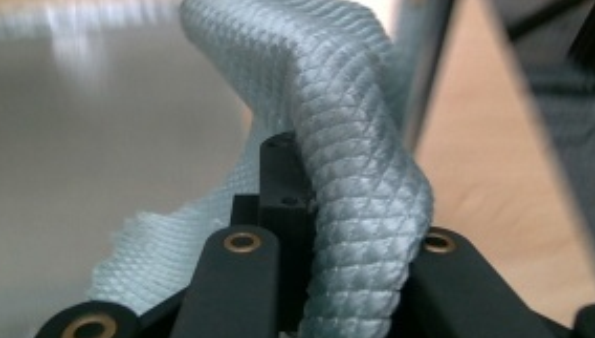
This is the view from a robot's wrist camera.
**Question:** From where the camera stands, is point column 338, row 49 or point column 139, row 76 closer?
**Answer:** Point column 338, row 49

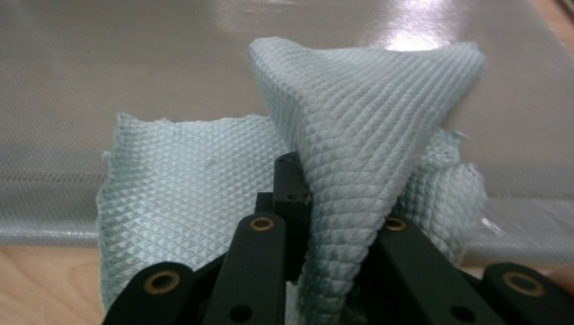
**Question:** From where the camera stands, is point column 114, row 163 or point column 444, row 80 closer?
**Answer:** Point column 114, row 163

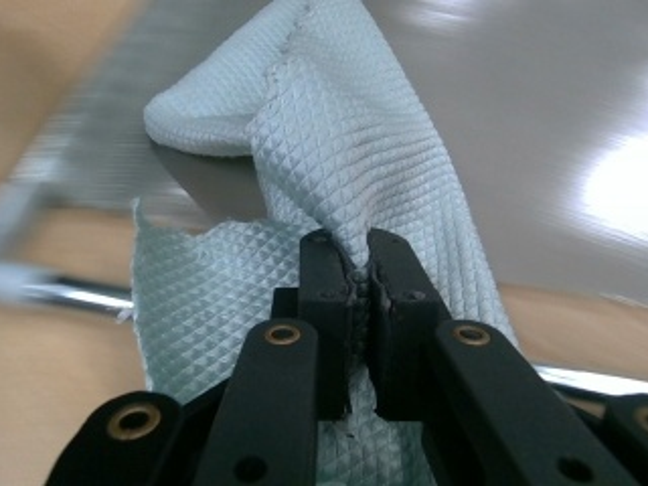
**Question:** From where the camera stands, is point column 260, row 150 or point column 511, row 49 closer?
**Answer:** Point column 260, row 150

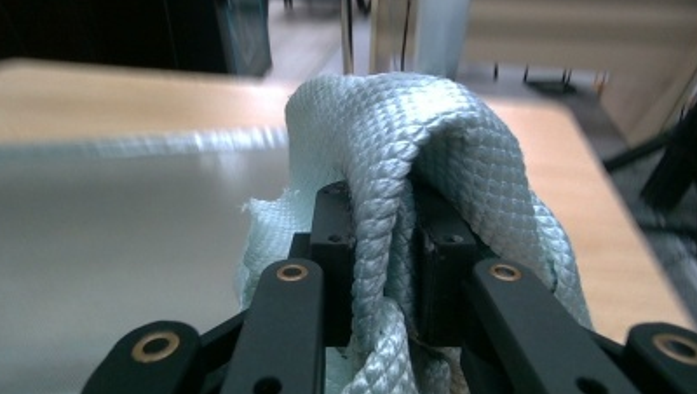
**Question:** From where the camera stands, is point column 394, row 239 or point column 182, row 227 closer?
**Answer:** Point column 394, row 239

